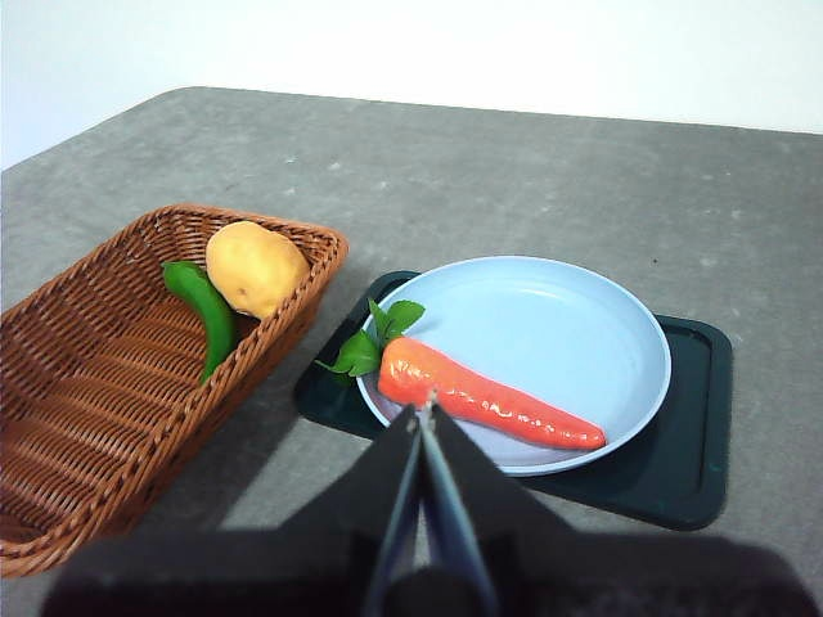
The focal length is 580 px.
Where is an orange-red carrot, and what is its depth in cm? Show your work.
Position in the image: (416, 369)
Endpoints: (382, 359), (568, 448)
Size in the image = sqrt((568 - 382)^2 + (448 - 359)^2) = 206 px
Physical size: about 11.8 cm
Distance = focal length * physical size / size in the image = 580 * 11.8 / 206 = 33.2 cm
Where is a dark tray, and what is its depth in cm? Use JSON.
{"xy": [664, 481], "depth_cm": 31.4}
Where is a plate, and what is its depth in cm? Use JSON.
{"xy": [549, 328], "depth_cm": 40.9}
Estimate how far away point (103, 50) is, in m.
0.987
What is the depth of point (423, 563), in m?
0.261
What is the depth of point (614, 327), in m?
0.394
